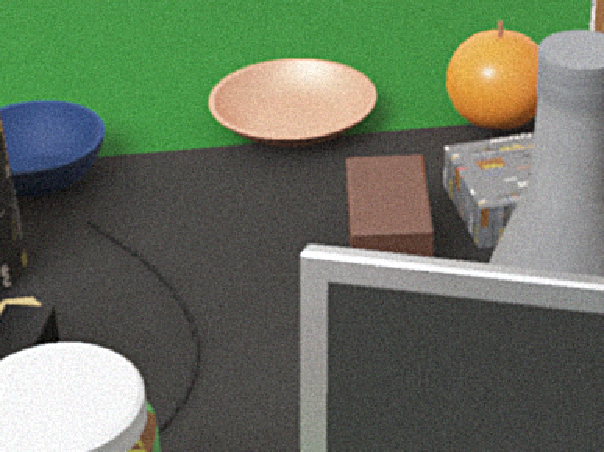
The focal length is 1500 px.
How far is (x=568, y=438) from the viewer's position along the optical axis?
1.571ft

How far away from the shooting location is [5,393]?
0.574 meters

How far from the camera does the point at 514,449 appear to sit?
0.486 metres

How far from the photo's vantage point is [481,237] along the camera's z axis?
0.823m

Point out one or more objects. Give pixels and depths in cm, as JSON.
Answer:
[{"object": "block", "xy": [389, 206], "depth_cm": 79.1}, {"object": "bowl", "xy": [50, 144], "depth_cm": 93.1}]

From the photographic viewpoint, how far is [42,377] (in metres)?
0.580

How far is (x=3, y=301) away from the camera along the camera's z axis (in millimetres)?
784

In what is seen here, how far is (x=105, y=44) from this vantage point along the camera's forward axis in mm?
1063

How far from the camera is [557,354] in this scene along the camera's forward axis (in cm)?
46.8

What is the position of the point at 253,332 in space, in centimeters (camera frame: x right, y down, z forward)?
(-2.5, 5.5, 77.4)
